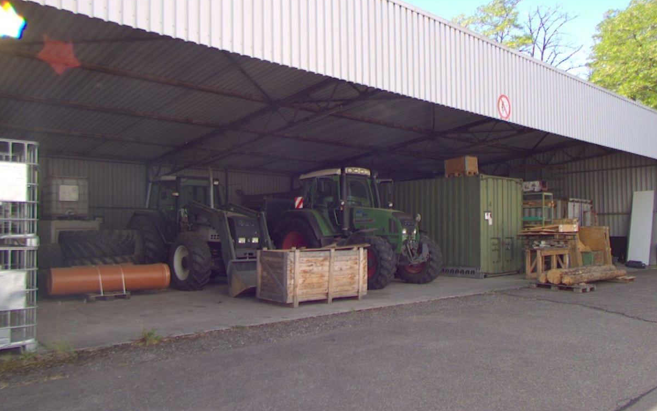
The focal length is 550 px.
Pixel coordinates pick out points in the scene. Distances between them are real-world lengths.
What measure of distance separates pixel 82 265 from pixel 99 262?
0.77 meters

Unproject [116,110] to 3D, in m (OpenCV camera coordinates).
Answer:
(-6.05, -2.61, 15.42)

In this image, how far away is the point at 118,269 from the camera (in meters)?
10.7

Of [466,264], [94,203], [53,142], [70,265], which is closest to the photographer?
[70,265]

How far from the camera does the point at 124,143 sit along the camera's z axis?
64.0ft

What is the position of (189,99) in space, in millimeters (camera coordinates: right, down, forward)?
(-3937, -2877, 15395)

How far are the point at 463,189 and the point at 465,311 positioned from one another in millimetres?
7300

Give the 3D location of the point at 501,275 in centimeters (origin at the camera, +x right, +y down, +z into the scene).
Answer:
(497, 195, 1586)

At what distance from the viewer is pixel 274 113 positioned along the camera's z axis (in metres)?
17.3

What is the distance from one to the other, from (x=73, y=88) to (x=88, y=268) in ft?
18.2

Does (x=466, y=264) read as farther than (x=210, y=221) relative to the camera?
Yes

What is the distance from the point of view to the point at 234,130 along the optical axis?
19.0 meters

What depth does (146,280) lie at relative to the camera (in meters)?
11.1

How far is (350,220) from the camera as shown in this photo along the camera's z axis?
558 inches

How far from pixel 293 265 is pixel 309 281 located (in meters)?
0.45

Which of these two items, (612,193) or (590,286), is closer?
(590,286)

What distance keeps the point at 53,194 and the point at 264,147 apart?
30.0 ft

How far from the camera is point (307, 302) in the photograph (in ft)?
33.3

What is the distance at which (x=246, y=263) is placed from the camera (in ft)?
37.9

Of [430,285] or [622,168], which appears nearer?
[430,285]

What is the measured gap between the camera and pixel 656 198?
22.2 meters

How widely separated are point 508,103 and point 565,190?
13317mm

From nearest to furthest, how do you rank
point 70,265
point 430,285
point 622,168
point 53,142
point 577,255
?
point 70,265
point 430,285
point 577,255
point 53,142
point 622,168
